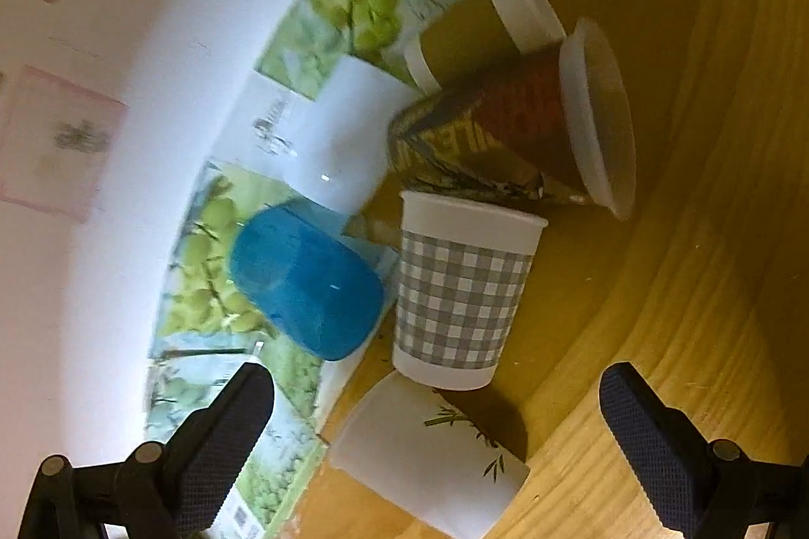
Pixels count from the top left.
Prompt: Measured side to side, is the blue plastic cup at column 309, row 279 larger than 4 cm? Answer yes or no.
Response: Yes

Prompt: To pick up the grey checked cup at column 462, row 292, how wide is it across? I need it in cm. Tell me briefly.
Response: I'd say 6.0 cm.

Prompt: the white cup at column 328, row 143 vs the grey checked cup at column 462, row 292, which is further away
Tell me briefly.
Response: Looks like the white cup.

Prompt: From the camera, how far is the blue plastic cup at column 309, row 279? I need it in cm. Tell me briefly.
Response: 25.8 cm from the camera.

